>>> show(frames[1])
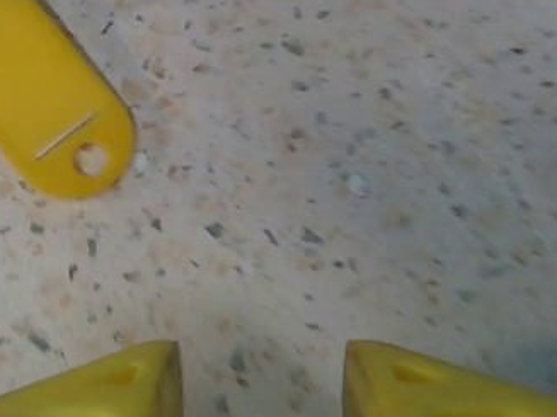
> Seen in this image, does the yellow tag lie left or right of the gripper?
Left
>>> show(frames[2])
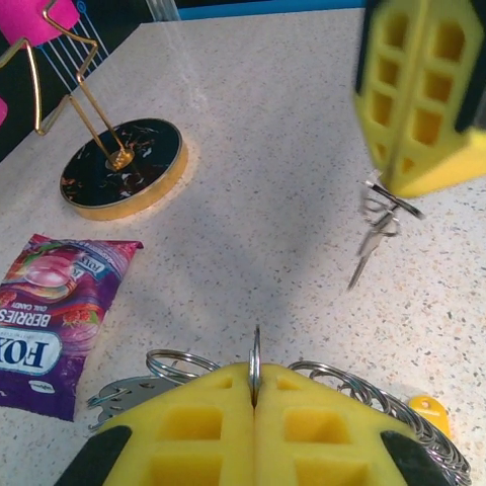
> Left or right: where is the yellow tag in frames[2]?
Right
